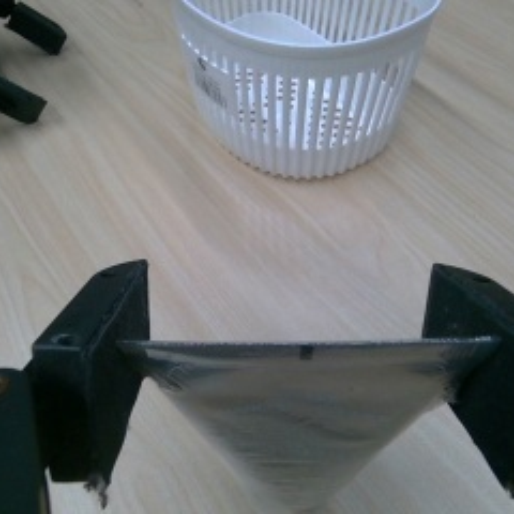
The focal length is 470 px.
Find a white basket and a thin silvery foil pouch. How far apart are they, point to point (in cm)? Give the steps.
White basket: pixel (303, 63), depth: about 21.9 cm
Thin silvery foil pouch: pixel (300, 405), depth: about 7.7 cm
Difference across the image: about 11.8 cm
Depth difference = 21.9 - 7.7 = 14.2 cm
Total distance = sqrt(difference across the image^2 + depth difference^2) = sqrt(11.8^2 + 14.2^2) = 18.5 cm
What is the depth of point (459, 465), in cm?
20.9
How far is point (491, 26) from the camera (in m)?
0.376
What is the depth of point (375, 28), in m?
0.285
